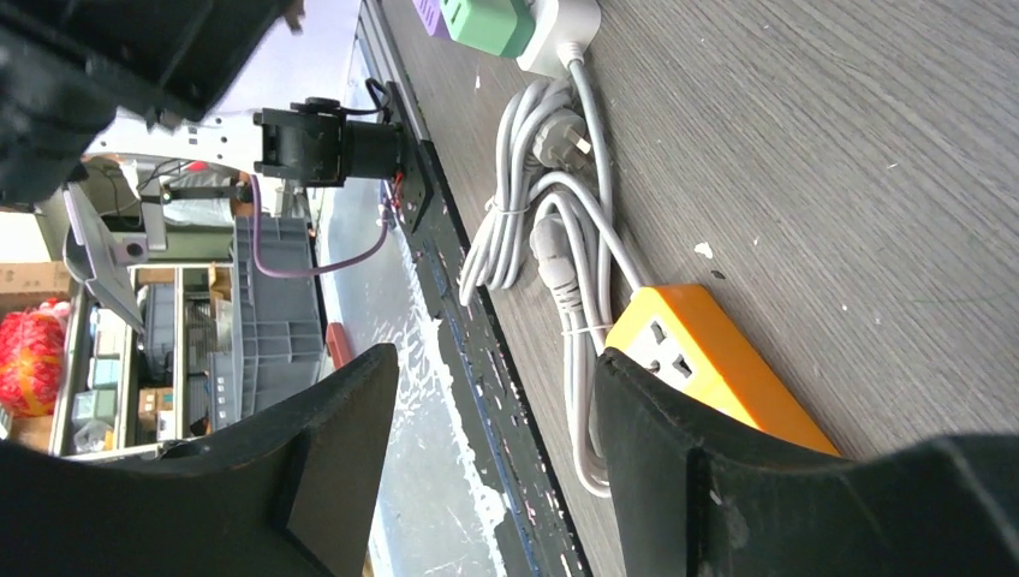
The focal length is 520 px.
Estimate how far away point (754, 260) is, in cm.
22.1
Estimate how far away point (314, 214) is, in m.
1.181
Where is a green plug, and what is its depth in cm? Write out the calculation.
Pixel: (489, 24)
Opposite edges: (448, 29), (534, 29)
Span in the image = 534 - 448 = 86 px
True span ≈ 5.0 cm
Depth = focal length · true span / span in the image = 520 · 5.0 / 86 = 30.2 cm
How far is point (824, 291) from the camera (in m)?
0.195
